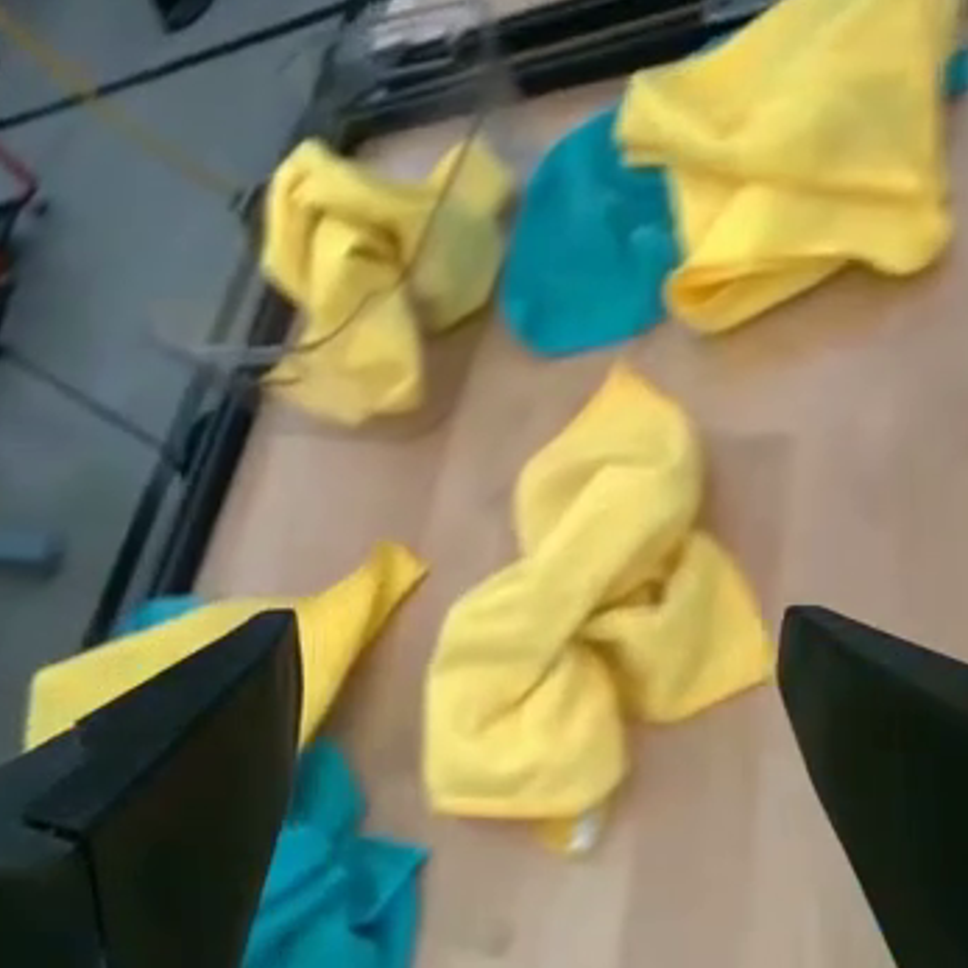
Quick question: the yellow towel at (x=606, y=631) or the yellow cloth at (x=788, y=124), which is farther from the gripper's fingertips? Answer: yellow cloth
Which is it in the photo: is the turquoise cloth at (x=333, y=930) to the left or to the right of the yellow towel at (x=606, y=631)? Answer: left
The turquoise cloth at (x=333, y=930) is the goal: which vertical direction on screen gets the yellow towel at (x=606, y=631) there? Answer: down
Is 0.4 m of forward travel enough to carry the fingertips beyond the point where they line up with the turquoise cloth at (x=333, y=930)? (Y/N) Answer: Y.
